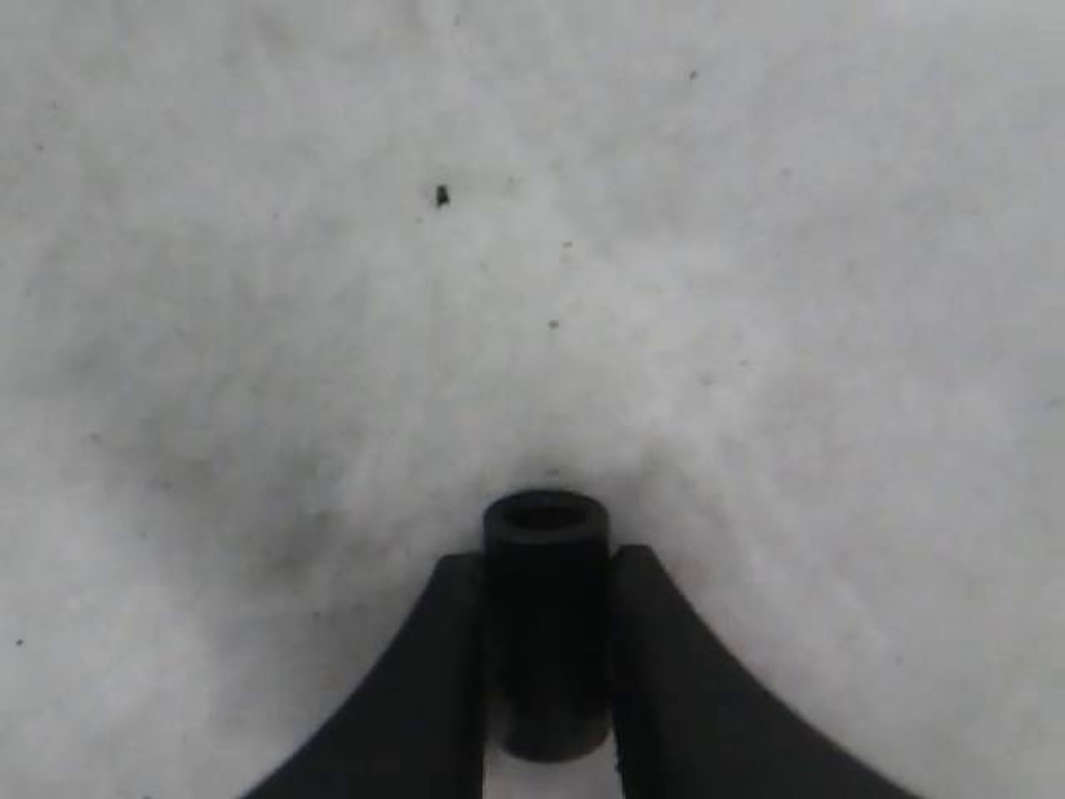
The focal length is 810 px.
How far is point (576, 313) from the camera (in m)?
0.122
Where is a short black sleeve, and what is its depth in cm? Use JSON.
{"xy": [548, 625], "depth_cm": 10.9}
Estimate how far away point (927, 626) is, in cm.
14.2
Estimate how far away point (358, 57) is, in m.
0.109
